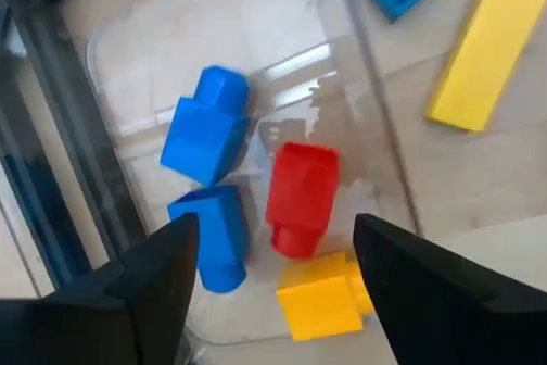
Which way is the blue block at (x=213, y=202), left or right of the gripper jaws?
Left.

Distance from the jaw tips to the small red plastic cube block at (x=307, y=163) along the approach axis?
6.2 cm.

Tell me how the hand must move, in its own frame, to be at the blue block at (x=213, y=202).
Left 2.7 cm; down 2.3 cm; forward 7.4 cm.

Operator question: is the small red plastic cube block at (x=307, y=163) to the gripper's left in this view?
No.

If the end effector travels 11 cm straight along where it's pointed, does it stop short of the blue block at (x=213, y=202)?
No.

